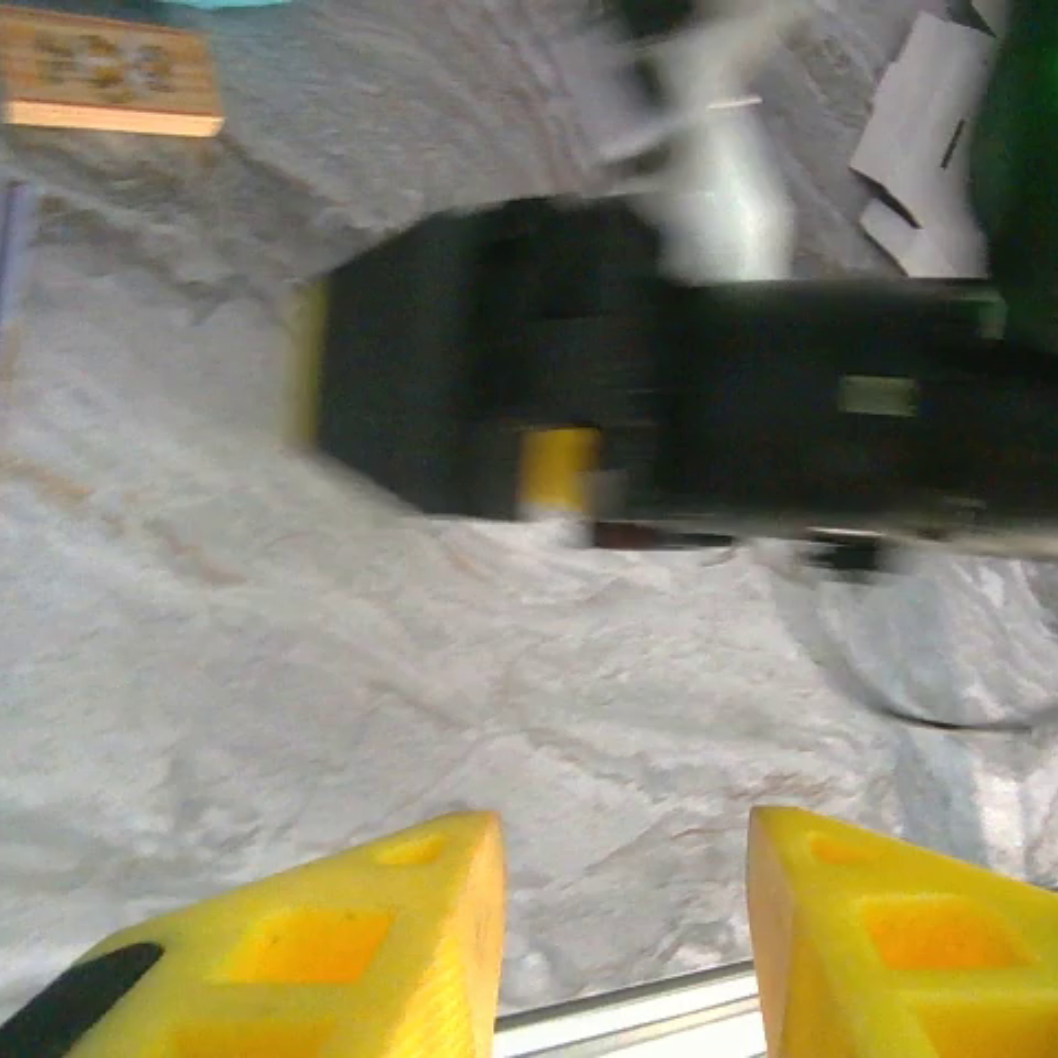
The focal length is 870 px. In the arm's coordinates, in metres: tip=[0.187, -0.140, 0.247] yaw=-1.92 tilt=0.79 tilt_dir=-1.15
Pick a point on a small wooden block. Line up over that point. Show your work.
Small wooden block: pixel (73, 71)
Where the gripper would land: (205, 676)
Error right in the picture ≈ -0.046 m
Error up in the picture ≈ 0.187 m
Picture right, in the arm's axes = (cos(yaw), sin(yaw)) = (cos(-1.92), sin(-1.92)) = (-0.342, -0.940)
Picture up, in the arm's axes = (-sin(yaw), cos(yaw)) = (0.940, -0.342)
Move = error right × picture right + error up × picture up = -0.046 × (-0.342, -0.940) + 0.187 × (0.940, -0.342) = (0.192, -0.021) m
Target = tip + move = (0.187, -0.140) + (0.192, -0.021) = (0.379, -0.161) m
Length of the move = √(0.192² + (-0.021)²) = 0.193 m
Lined up already (within 0.02 m)? 0.193 ≥ 0.02, so no
